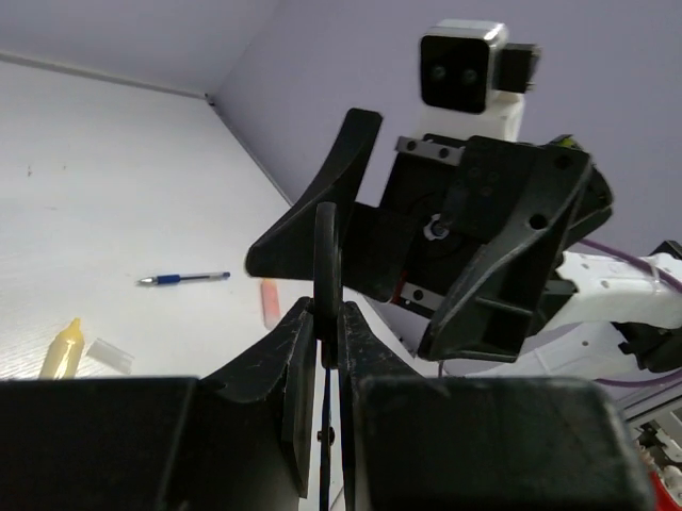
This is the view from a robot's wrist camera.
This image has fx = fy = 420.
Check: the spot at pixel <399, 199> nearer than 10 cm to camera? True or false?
false

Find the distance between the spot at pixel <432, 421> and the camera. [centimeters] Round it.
I'd estimate 3 cm.

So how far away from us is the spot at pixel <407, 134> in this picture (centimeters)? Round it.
80 cm.

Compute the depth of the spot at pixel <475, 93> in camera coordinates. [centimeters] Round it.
The depth is 23 cm.

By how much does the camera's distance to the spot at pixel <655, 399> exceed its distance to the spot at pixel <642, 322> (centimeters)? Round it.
By about 27 cm.

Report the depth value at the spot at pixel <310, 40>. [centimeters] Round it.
Estimated at 84 cm.

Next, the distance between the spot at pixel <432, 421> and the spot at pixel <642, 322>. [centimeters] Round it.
~47 cm

